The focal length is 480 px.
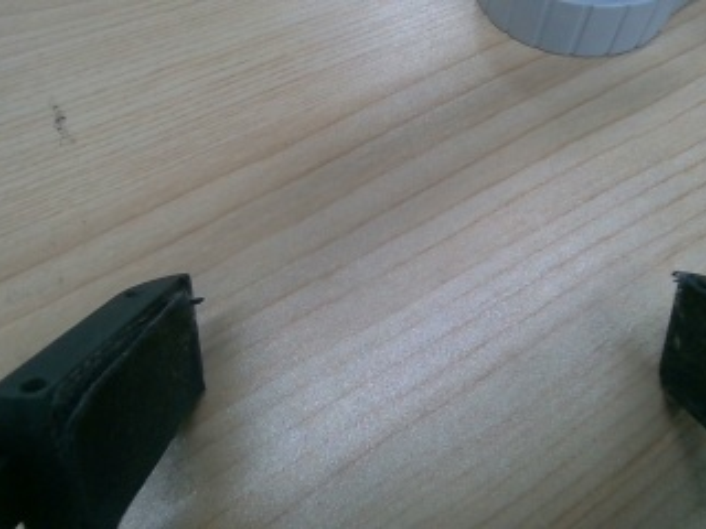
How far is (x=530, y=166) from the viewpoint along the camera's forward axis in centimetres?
11.6

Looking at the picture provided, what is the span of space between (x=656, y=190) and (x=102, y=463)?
0.123 metres

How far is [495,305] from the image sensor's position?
10.0 centimetres

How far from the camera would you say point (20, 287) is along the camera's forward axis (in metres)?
0.109

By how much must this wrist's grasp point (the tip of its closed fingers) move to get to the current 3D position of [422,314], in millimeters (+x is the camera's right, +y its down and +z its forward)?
(-1, 3, -13)

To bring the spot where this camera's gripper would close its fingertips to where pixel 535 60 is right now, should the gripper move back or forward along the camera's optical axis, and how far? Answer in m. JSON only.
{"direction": "forward", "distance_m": 0.019}

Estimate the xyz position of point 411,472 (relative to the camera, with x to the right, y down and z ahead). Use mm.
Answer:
(11, 38, 87)

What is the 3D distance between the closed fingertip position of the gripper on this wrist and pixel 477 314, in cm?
1.7

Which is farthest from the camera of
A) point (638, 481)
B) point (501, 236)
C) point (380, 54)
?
point (380, 54)

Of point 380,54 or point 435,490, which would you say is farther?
point 380,54

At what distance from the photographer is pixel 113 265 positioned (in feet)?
0.361

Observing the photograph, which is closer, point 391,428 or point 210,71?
point 391,428

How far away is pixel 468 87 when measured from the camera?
0.129 meters

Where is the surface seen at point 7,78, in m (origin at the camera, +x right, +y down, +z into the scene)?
(-0.097, -0.053, 0.140)

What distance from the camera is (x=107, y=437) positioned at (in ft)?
0.210

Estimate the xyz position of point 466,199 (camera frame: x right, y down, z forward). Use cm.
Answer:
(2.7, -1.5, 11.3)

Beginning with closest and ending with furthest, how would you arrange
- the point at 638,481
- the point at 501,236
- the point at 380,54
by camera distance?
1. the point at 638,481
2. the point at 501,236
3. the point at 380,54

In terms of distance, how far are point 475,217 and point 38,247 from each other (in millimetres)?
101

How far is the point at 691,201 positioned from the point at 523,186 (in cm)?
3.9

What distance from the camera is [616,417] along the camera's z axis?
0.088 meters

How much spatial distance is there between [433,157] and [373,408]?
6.3 centimetres

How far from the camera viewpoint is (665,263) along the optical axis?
0.334 feet

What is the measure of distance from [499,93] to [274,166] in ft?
0.208

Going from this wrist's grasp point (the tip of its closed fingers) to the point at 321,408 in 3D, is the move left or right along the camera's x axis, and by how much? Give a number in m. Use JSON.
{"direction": "left", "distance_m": 0.022}

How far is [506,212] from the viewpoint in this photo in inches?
4.34

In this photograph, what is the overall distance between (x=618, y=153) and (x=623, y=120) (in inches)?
0.45
